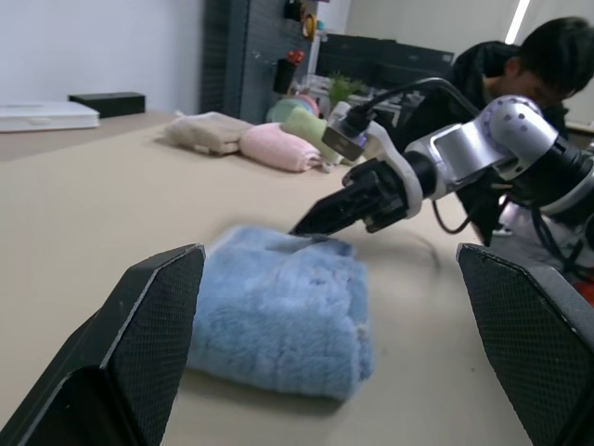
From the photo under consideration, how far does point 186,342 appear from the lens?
0.285ft

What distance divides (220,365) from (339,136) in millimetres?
214

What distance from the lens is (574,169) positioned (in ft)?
1.026

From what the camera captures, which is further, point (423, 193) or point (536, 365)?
point (423, 193)

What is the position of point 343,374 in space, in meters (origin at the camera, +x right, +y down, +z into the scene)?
(0.024, 0.076, 0.184)

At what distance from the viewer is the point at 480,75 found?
105.5 centimetres

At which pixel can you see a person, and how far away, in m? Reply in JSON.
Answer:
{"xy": [538, 65], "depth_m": 0.858}

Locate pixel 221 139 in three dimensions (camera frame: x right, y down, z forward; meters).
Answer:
(-0.119, -0.135, 0.581)

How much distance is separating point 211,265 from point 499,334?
18.7cm

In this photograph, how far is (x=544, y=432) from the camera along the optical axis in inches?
2.62

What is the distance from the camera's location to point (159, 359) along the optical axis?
7.2 centimetres

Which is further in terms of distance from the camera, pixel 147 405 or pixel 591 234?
pixel 591 234

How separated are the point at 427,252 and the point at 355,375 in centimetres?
23.9

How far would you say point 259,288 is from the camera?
21.2cm

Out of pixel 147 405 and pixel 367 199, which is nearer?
pixel 147 405

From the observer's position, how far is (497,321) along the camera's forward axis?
0.269 feet

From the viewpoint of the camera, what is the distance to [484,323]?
88 millimetres
